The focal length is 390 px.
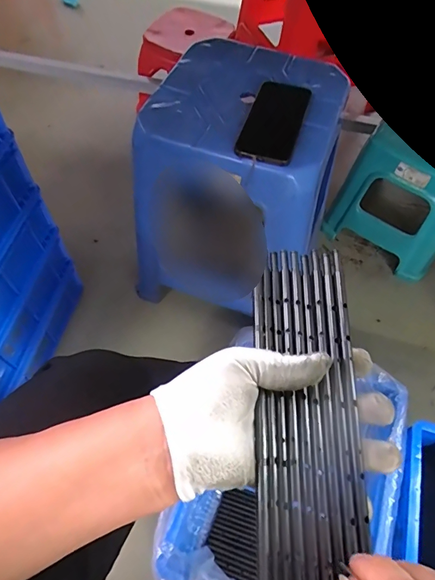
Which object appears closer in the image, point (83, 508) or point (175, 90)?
point (83, 508)

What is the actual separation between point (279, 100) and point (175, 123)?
14.9 cm

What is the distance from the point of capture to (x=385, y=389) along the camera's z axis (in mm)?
676

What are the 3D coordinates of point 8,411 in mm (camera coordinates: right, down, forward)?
(-168, 98, 313)

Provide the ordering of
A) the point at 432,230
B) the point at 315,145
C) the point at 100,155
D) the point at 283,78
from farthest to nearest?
1. the point at 100,155
2. the point at 432,230
3. the point at 283,78
4. the point at 315,145

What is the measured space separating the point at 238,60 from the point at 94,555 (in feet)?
2.200

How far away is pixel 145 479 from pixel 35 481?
0.209 feet

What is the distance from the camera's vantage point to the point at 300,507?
0.800 ft

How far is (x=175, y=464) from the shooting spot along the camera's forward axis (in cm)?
22.1

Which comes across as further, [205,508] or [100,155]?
[100,155]

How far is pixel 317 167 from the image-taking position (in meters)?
0.518

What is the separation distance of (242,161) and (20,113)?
0.800m

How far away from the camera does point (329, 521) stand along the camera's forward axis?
23.9cm

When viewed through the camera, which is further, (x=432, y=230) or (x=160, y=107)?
(x=432, y=230)

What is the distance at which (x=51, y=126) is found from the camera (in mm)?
1085

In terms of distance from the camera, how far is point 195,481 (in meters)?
0.224

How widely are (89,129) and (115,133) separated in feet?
0.233

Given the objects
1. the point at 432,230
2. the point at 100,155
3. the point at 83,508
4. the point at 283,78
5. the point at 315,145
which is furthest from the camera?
the point at 100,155

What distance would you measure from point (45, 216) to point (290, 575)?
2.029ft

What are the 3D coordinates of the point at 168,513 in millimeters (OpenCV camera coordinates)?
(-72, 331, 576)

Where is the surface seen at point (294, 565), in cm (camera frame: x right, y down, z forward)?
(4.5, 16.2, 22.8)

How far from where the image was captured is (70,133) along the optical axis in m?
1.106

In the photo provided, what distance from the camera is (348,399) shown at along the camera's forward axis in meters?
0.261
